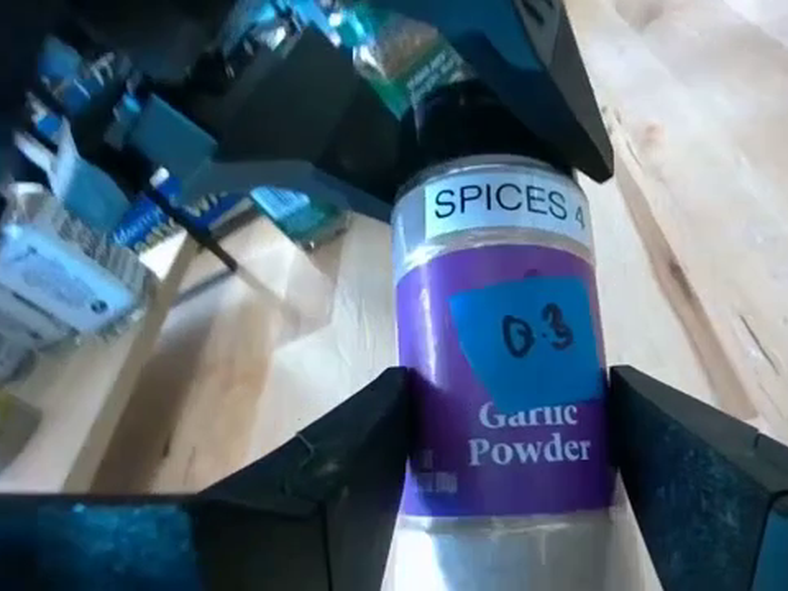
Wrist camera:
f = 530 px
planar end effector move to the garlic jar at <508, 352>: 2 mm to the left and 15 mm up
